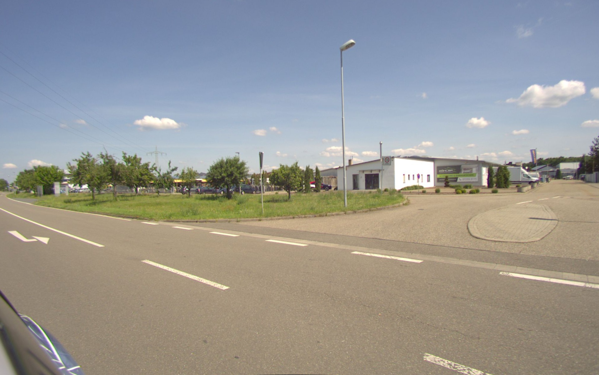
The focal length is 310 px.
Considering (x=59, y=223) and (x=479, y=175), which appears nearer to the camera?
(x=59, y=223)

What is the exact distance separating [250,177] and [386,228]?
68.0ft

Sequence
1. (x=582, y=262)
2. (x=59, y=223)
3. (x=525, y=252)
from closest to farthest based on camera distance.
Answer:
1. (x=582, y=262)
2. (x=525, y=252)
3. (x=59, y=223)

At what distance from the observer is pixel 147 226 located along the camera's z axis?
14144 mm

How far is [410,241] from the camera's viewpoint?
849cm

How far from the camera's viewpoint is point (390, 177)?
4419cm

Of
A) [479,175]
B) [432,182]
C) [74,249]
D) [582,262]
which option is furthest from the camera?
[432,182]

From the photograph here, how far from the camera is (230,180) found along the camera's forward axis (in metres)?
28.5

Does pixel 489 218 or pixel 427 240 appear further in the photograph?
pixel 489 218

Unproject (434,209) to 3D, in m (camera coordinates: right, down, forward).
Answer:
(7.02, 1.12, 15.69)

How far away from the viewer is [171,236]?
427 inches

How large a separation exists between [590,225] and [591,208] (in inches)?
215

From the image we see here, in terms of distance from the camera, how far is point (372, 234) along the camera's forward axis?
9.83m

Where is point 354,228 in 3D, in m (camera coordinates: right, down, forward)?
(2.11, 1.44, 10.98)

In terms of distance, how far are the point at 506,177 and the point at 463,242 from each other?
46410 millimetres

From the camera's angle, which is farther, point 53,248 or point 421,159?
point 421,159

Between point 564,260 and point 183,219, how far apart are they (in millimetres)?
14170

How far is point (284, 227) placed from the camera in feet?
39.6

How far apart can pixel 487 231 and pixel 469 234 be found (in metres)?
0.62

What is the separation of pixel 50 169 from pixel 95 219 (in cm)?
7521

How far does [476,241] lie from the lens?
8136 millimetres

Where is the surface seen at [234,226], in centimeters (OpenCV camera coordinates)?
(-256, 164, 1311)

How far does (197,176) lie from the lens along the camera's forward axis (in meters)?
34.5
